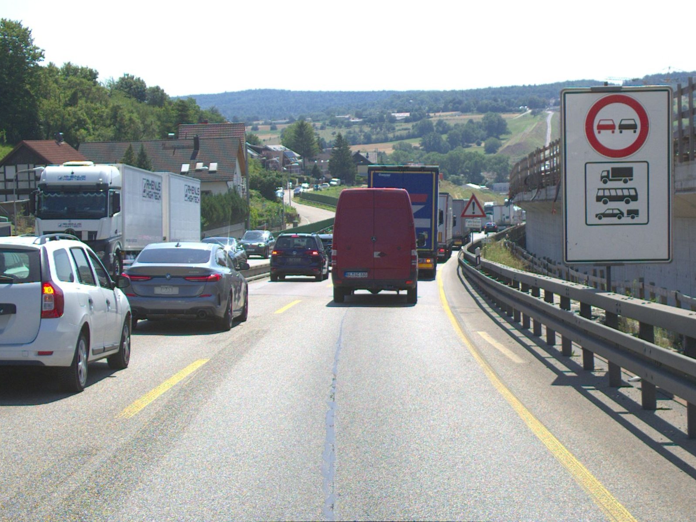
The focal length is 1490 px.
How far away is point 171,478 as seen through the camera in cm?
960

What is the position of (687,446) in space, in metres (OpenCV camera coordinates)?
(2.56, 1.39, 11.23)

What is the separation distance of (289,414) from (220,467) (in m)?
3.00

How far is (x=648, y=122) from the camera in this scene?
55.0 ft

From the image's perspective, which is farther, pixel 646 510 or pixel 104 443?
pixel 104 443

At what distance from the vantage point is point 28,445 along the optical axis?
11.1 meters

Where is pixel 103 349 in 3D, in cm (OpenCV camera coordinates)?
(-247, 89, 1508)

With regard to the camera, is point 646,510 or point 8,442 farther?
point 8,442

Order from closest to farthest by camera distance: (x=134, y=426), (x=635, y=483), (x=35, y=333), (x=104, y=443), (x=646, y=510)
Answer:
(x=646, y=510), (x=635, y=483), (x=104, y=443), (x=134, y=426), (x=35, y=333)

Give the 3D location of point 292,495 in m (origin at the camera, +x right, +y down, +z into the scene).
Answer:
(-0.34, 1.42, 9.08)

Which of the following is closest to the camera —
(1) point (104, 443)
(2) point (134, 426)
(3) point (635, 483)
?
(3) point (635, 483)

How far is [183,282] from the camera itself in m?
22.9

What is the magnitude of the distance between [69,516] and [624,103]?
33.5 ft

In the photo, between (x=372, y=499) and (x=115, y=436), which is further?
(x=115, y=436)

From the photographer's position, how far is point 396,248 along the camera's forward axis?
3311 cm

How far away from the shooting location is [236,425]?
12406mm

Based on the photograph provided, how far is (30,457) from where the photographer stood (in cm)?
1043

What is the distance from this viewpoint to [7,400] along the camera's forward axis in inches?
550

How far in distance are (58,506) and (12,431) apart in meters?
3.38

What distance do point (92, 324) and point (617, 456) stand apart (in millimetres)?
5763

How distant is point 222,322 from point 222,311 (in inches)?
25.2

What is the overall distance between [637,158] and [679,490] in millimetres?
8120

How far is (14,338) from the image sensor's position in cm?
1334
